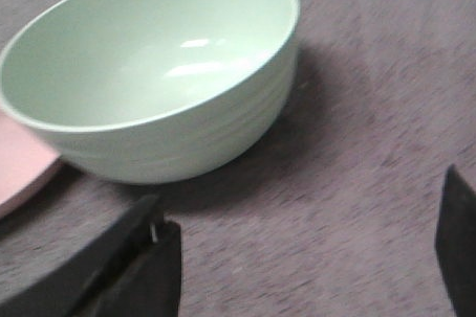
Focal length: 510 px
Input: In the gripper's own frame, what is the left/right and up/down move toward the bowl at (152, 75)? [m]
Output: left by 0.123 m, then down by 0.070 m
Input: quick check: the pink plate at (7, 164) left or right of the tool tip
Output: left
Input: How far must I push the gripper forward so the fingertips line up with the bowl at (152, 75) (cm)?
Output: 30.5 cm
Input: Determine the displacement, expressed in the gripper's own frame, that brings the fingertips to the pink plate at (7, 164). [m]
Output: left by 0.224 m, then down by 0.124 m, then forward by 0.252 m
